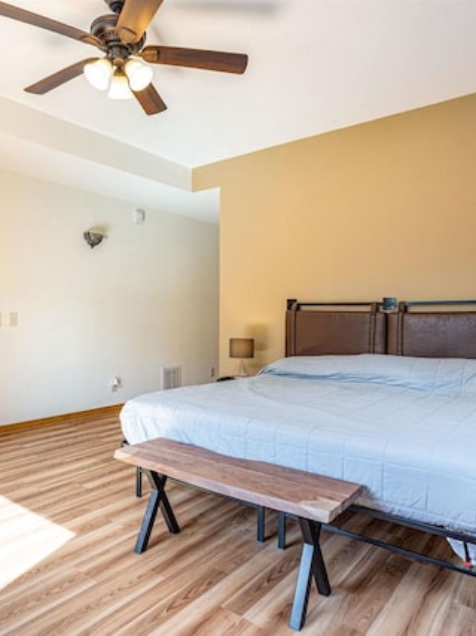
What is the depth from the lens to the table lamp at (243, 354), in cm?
441.0
